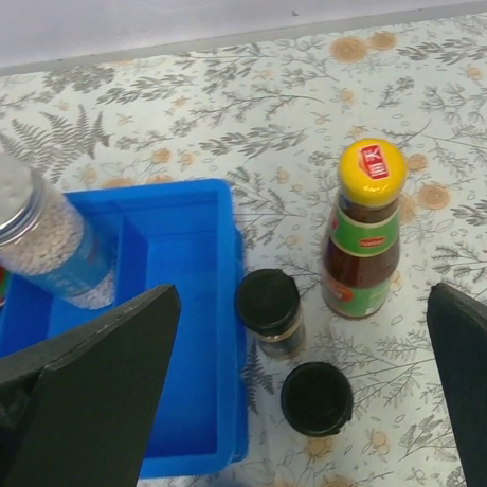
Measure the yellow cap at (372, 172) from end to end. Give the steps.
True size: about 3.3 cm
Edge pixels: (372, 139), (372, 206)
Size in pixels = 206 - 139 = 67 px
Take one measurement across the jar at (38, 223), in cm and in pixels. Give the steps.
True size: about 6.1 cm
Edge pixels: (11, 271), (58, 190)
Size in pixels = sqrt((58 - 11)^2 + (271 - 190)^2) = 94 px
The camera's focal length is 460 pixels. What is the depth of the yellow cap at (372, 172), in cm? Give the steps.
Distance from the camera = focal length * true size / size in pixels = 460 * 3.3 / 67 = 22.7 cm
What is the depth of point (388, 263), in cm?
28.3
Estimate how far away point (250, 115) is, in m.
0.48
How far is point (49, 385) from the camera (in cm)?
7.6
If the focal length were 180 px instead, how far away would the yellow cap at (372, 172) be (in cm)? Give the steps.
Distance from the camera = focal length * true size / size in pixels = 180 * 3.3 / 67 = 8.9 cm
